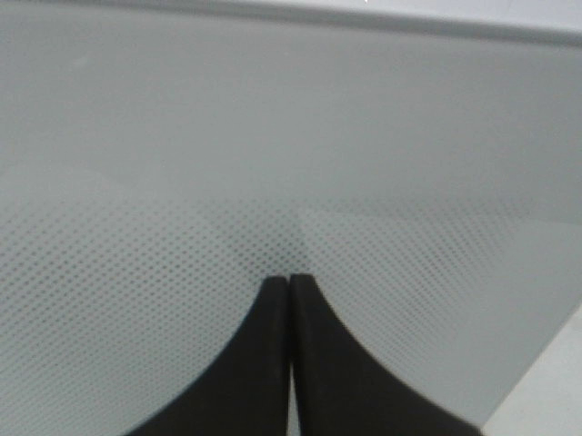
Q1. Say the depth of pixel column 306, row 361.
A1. 8.0 centimeters

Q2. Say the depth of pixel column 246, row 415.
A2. 6.2 centimeters

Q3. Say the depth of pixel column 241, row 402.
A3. 6.6 centimeters

